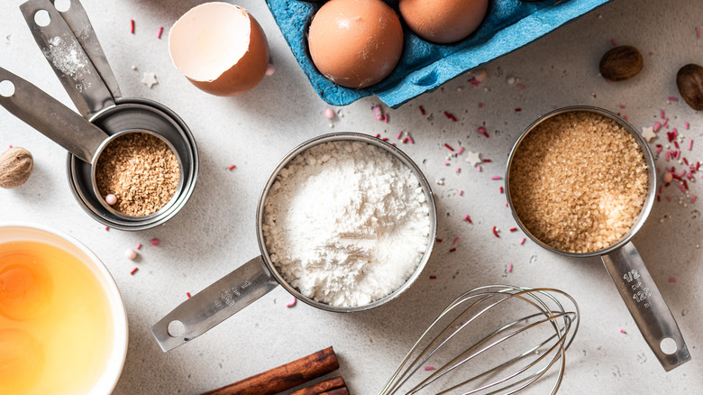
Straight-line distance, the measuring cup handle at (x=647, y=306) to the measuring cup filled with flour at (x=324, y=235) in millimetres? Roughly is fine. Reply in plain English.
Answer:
Taking depth into account, the measuring cup handle at (x=647, y=306) and the measuring cup filled with flour at (x=324, y=235) are 178 millimetres apart.
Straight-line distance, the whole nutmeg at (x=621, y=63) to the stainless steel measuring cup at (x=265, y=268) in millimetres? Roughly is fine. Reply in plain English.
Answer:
Taking depth into account, the whole nutmeg at (x=621, y=63) and the stainless steel measuring cup at (x=265, y=268) are 223 millimetres apart.
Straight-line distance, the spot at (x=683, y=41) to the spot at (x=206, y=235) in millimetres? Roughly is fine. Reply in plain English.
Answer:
Taking depth into account, the spot at (x=683, y=41) and the spot at (x=206, y=235) are 291 millimetres apart.
